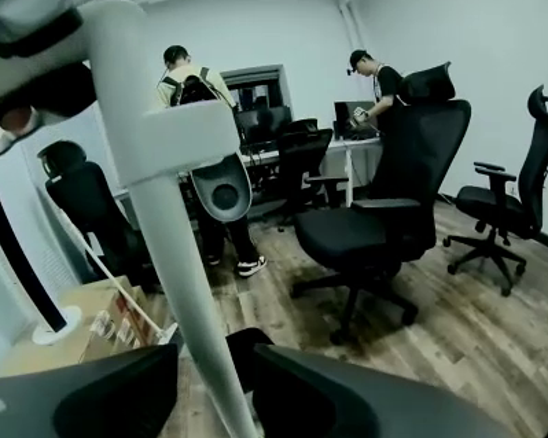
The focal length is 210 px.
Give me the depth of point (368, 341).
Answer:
34.9 inches.
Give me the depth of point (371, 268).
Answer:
32.7 inches.
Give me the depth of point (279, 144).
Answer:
67.1 inches.
